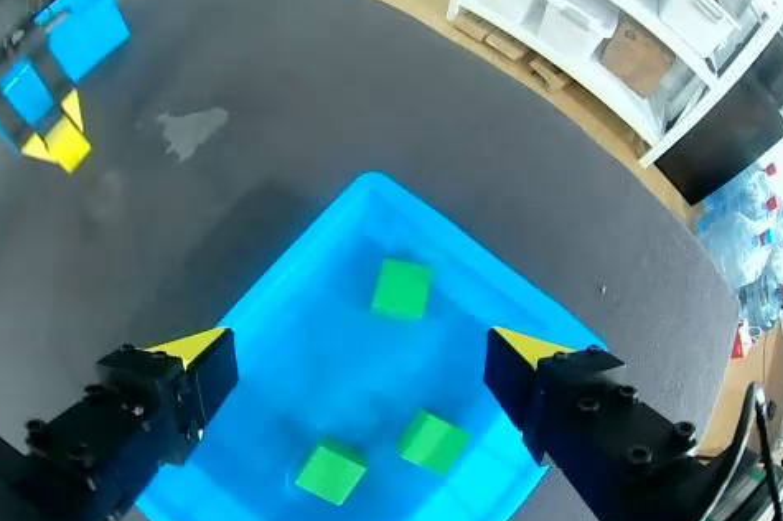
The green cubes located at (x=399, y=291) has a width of 3.1cm.
